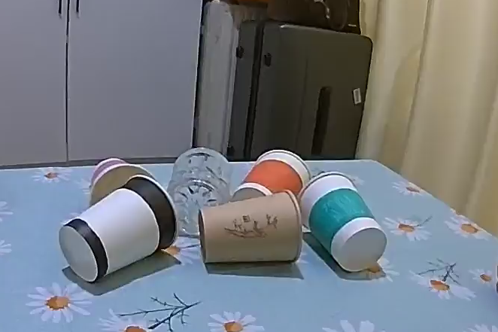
If the black-banded white paper cup located at 134,221 gets towed away from the middle of the image, which side goes first, right or left?
left
If the tan cup located at 263,228 is towed to the left on screen, is it being pulled toward the black-banded white paper cup located at 134,221?
yes
